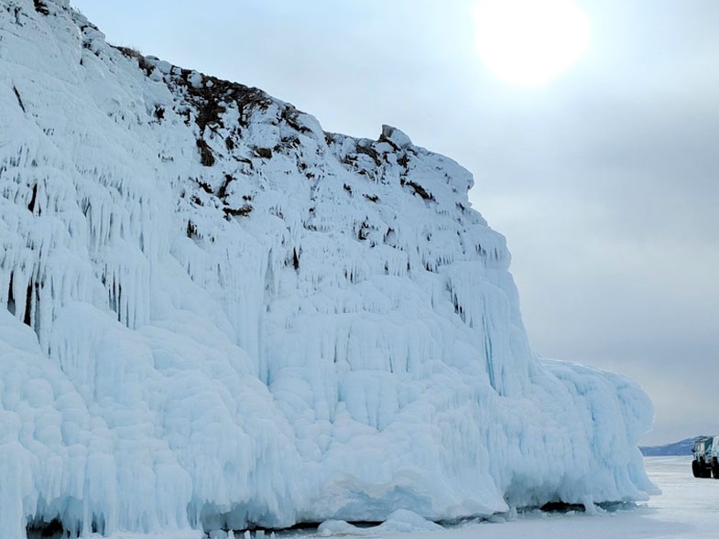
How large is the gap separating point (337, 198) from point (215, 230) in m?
4.90

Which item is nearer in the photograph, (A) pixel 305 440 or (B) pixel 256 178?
(A) pixel 305 440

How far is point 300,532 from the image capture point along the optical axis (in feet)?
55.6

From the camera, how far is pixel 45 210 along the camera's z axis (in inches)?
552

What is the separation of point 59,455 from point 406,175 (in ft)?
53.7

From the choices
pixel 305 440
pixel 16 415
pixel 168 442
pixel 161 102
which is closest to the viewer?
pixel 16 415

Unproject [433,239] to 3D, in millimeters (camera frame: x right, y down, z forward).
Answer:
(2425, -987, 24026)

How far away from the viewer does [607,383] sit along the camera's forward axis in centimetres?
2458

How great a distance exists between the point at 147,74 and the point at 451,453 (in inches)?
536

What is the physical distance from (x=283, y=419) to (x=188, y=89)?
10915 mm

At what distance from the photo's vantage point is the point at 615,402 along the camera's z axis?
951 inches

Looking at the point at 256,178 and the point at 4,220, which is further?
the point at 256,178

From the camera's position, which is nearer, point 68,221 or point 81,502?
point 81,502

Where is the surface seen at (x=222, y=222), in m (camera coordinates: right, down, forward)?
(-3.60, -1.23, 19.13)

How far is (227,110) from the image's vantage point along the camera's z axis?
22.4 metres

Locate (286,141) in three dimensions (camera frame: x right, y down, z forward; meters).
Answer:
(-2.27, -3.96, 22.68)

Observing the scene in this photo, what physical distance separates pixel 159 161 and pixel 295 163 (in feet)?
16.2

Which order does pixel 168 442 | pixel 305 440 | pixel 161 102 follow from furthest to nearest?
pixel 161 102
pixel 305 440
pixel 168 442

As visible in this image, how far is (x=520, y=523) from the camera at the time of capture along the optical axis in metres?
19.5

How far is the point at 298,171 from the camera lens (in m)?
22.2

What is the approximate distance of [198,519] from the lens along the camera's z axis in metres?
14.1

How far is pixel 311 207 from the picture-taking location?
71.2ft

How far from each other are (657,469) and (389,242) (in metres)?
55.4
